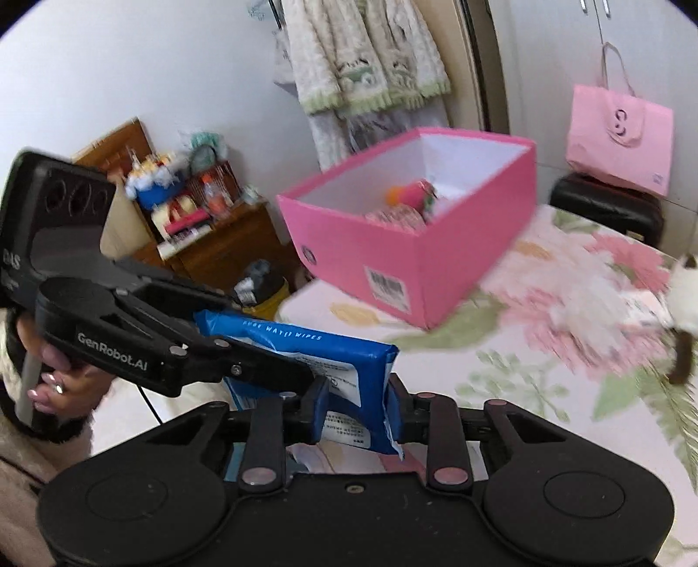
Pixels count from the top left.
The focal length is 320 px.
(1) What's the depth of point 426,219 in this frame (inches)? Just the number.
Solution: 16.3
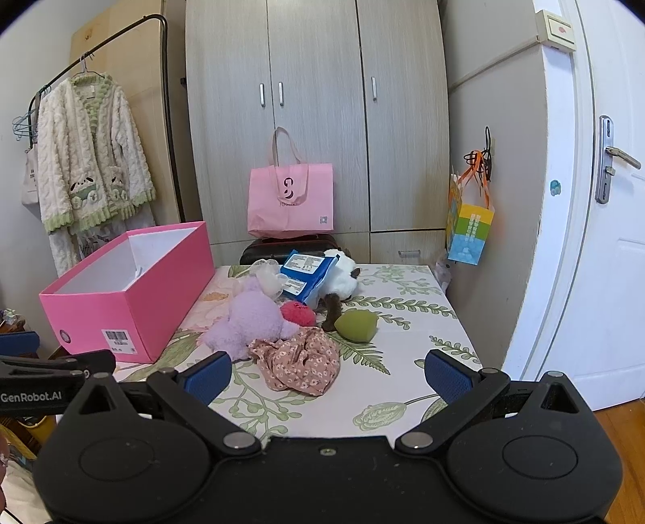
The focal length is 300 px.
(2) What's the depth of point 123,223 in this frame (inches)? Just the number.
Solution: 44.9
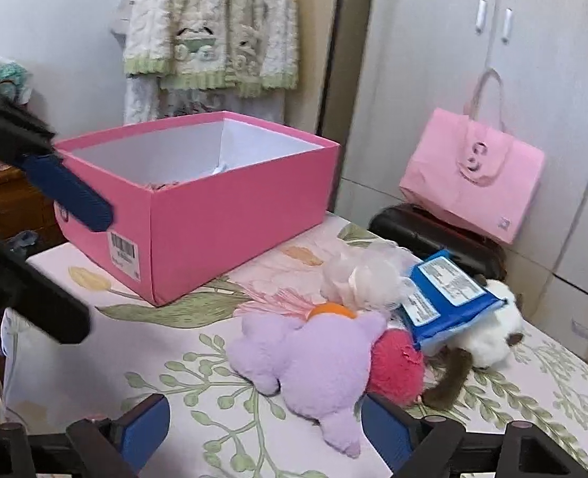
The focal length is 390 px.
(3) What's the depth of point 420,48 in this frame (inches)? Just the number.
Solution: 38.1
